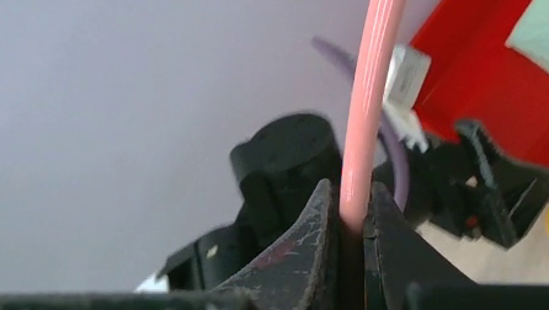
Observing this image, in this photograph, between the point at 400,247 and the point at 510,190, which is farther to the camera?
the point at 510,190

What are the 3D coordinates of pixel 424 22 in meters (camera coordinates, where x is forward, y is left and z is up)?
(0.758, -0.222, 0.197)

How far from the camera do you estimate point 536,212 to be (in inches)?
14.99

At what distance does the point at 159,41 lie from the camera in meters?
0.659

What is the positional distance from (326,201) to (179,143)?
613mm

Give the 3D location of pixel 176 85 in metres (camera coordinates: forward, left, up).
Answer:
(0.688, 0.118, 0.087)

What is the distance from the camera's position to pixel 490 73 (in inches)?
27.27

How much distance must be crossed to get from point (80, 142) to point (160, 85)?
0.114m

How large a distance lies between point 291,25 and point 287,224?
0.410 meters

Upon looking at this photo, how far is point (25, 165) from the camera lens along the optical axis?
2.227ft

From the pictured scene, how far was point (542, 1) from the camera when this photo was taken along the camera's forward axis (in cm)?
63.0

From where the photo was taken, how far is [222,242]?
39.0cm

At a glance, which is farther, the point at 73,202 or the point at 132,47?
the point at 73,202

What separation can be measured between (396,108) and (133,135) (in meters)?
0.418

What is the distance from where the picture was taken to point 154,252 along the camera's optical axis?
0.782m

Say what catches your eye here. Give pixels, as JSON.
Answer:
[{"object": "pink hanger", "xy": [394, 26]}]

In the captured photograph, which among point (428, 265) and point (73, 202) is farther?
point (73, 202)

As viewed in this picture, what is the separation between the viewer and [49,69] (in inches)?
25.17
